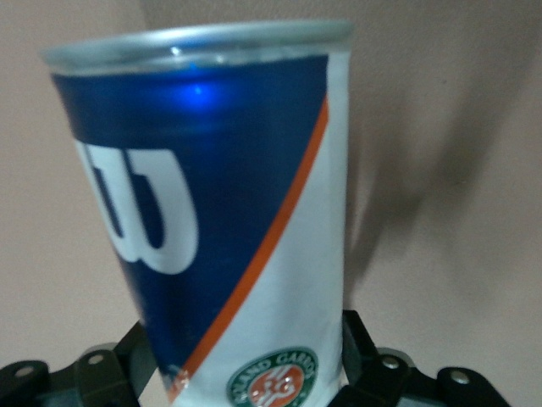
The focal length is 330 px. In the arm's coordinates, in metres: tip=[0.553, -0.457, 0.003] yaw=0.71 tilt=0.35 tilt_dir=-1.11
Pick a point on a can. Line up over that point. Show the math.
Can: pixel (212, 213)
Where the gripper would land: (256, 310)
Error right in the picture: about 0.006 m (measured in the arm's xy plane; from this camera angle, the point appears left of the landing spot)
Error up in the picture: about 0.095 m
Picture right, in the arm's axes = (cos(yaw), sin(yaw)) = (cos(0.71), sin(0.71)) = (0.758, 0.652)
Picture up, in the arm's axes = (-sin(yaw), cos(yaw)) = (-0.652, 0.758)
Move = error right * picture right + error up * picture up = 0.006 * (0.758, 0.652) + 0.095 * (-0.652, 0.758) = (-0.057, 0.076) m
New position = tip + move = (0.553, -0.457) + (-0.057, 0.076) = (0.496, -0.381) m
Distance to move = sqrt((-0.057)^2 + 0.076^2) = 0.095 m
Lined up to begin with (within 0.02 m)? 0.095 >= 0.02, so no
